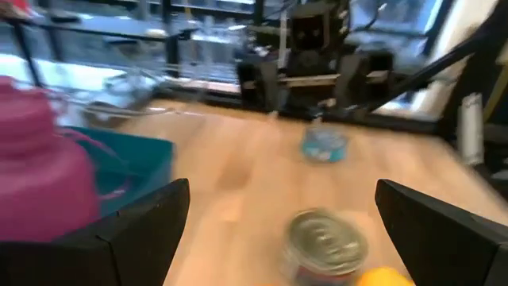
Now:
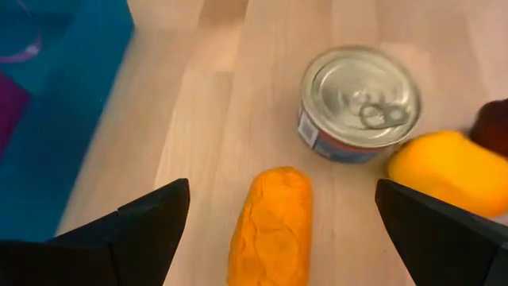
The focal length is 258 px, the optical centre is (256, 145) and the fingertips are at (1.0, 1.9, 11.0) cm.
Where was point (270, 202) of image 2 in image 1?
out of view
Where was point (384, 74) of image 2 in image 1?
[340, 228]
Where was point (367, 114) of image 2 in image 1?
[330, 252]
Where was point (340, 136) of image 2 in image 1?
[312, 267]
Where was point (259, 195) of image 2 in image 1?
out of view
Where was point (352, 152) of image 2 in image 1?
[322, 281]
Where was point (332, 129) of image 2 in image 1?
[306, 262]
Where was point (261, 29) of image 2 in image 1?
[256, 196]
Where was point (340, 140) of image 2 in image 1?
[312, 269]
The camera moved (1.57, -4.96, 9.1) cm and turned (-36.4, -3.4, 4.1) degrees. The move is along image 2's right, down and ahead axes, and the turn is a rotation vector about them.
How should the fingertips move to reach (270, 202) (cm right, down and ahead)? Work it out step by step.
Match in image 1: out of view, so can't triangulate
Depth ≈ 15.1 cm
Right of the camera = (x - centre x) * depth / focal length = (270 - 256) * 15.1 / 258 = 0.8 cm
Down from the camera = (y - centre y) * depth / focal length = (202 - 145) * 15.1 / 258 = 3.3 cm
From the fingertips = (right, down, depth) - fingertips = (0.8, 3.3, 15.1) - (1.0, 1.9, 11.0) = (-0.2, 1.4, 4.1) cm
Between the fingers? no
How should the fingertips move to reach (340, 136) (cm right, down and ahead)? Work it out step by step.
Match in image 1: (312, 267)
Lens distortion: small
Corrected for the turn = (312, 267) rotated by (36.4, 3.4, -4.1) degrees = (326, 90)
Disparity in y = 90 - 136 = -46 px
Pixels from centre = 90 - 145 = -55 px
Depth = (focal length * move down - pixels from centre * move ahead) / disparity = (258 * (-4.96) - (-55) * 9.1) / (-46) = (-1279.68 - (-500.5)) / (-46) = -779.18 / (-46) = 16.9 cm
Right of the camera = (x - centre x) * depth / focal length = (340 - 256) * 16.9 / 258 = 5.5 cm
Down from the camera = (y - centre y) * depth / focal length = (136 - 145) * 16.9 / 258 = -0.6 cm
From the fingertips = (right, down, depth) - fingertips = (5.5, -0.6, 16.9) - (1.0, 1.9, 11.0) = (4.5, -2.5, 5.9) cm
Between the fingers? no
